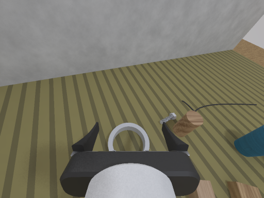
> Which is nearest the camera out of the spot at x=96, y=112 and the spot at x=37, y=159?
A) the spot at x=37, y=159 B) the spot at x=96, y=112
A
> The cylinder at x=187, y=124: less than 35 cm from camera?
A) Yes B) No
A
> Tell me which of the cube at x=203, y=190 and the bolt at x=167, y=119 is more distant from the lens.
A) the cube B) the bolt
B
